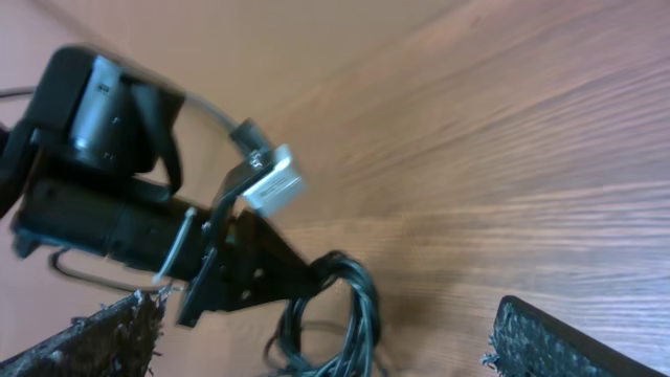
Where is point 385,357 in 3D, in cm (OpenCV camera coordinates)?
(5.4, 17.3, 34.2)

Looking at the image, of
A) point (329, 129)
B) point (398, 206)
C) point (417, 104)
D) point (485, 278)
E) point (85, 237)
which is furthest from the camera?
point (329, 129)

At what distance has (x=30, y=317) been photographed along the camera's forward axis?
0.742m

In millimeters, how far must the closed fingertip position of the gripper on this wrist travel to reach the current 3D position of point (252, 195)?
137

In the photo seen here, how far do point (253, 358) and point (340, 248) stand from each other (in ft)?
0.671

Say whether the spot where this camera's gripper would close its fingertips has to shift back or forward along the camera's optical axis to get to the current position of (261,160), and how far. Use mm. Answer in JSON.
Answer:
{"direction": "forward", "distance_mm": 133}

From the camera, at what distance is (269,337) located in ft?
1.585

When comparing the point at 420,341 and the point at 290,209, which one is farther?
the point at 290,209

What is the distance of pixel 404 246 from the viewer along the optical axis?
1.289ft

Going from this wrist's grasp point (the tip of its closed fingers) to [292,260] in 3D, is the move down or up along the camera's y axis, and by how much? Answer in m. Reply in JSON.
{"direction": "down", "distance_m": 0.024}

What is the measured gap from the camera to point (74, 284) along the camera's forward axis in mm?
807

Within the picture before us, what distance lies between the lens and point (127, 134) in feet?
0.659

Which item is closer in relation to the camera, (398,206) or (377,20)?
(398,206)

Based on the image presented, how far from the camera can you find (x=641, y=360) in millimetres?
217

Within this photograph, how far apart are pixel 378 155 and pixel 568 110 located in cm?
24.2

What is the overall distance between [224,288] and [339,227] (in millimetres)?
271

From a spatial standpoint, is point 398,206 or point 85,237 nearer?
point 85,237

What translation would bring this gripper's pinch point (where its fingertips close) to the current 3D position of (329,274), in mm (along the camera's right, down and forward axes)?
(-2, 38, 184)

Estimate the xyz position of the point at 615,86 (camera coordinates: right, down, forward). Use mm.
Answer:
(262, -93, 311)

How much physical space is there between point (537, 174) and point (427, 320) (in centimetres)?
17.6

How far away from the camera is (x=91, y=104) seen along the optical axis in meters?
0.192

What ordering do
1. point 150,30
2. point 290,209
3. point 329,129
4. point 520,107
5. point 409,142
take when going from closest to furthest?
point 520,107, point 409,142, point 290,209, point 329,129, point 150,30

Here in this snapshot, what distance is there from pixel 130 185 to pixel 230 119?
2.769 ft

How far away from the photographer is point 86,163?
0.203m

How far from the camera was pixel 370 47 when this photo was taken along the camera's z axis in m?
0.673

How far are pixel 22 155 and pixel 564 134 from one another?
0.418 metres

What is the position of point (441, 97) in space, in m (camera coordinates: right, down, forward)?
(0.152, -0.123, 0.472)
